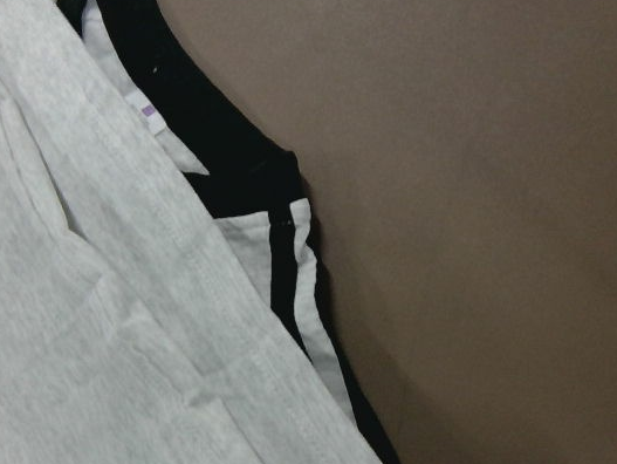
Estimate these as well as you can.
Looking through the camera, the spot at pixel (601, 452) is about 19.2 centimetres away.
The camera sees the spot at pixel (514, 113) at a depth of 21.5 centimetres.
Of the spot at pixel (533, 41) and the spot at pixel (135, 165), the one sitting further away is the spot at pixel (135, 165).
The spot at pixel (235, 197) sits 23.6 centimetres from the camera.
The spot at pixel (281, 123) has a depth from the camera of 24.2 centimetres.
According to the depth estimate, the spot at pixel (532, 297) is 20.5 centimetres from the camera.
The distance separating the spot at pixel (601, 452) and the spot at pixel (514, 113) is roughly 13.0 centimetres.
